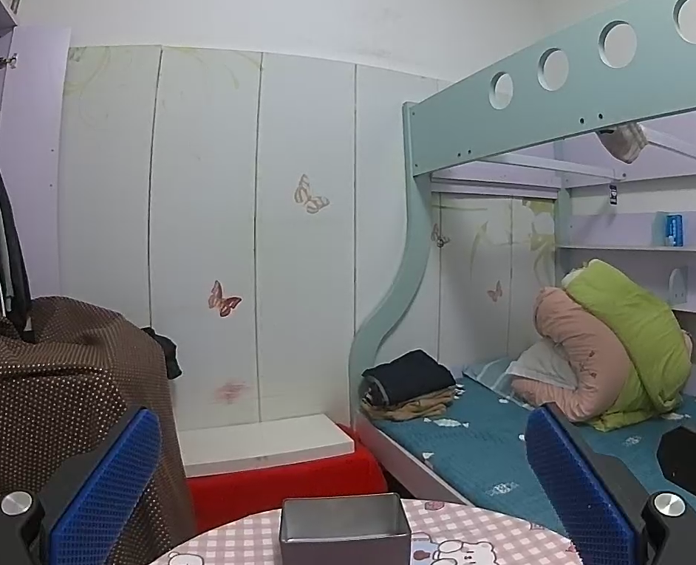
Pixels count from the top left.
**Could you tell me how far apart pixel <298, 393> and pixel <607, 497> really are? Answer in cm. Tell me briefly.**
The 3D distance between pixel <298, 393> and pixel <607, 497> comes to 179.3 cm.

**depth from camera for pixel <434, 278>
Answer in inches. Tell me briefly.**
Along the camera's viewing axis, pixel <434, 278> is 78.2 in out.

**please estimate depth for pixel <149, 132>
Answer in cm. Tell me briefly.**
Pixel <149, 132> lies at roughly 152.4 cm from the camera.

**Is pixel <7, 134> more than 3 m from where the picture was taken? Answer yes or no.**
No

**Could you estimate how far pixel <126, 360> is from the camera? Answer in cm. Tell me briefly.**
Along the camera's viewing axis, pixel <126, 360> is 98.4 cm out.

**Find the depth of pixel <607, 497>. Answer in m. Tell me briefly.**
Pixel <607, 497> sits 0.075 m from the camera.

